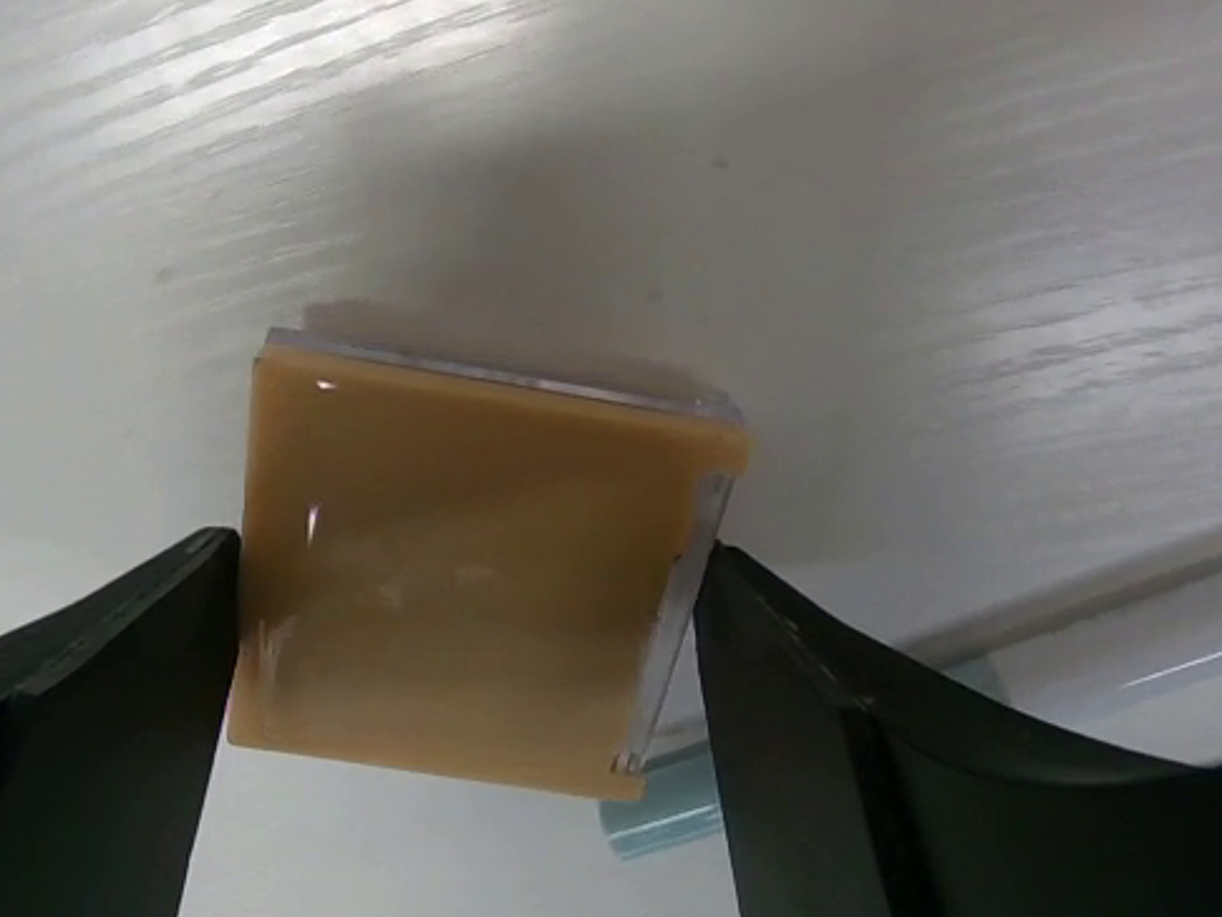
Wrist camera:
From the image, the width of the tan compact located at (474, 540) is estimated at 6.4 cm.
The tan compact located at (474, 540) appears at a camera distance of 13.9 cm.
